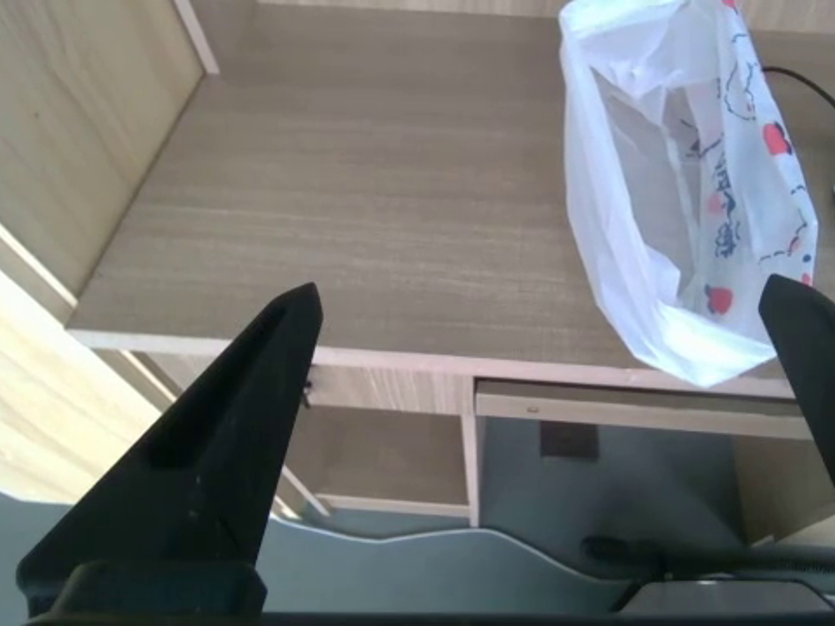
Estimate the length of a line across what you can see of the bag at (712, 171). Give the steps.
Real size: about 16.9 cm
Edge pixels: (569, 215), (792, 148)
Size in pixels = sqrt((792 - 569)^2 + (215 - 148)^2) = 233 px
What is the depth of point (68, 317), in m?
0.457
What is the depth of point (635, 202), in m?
0.523
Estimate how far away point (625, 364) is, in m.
0.431
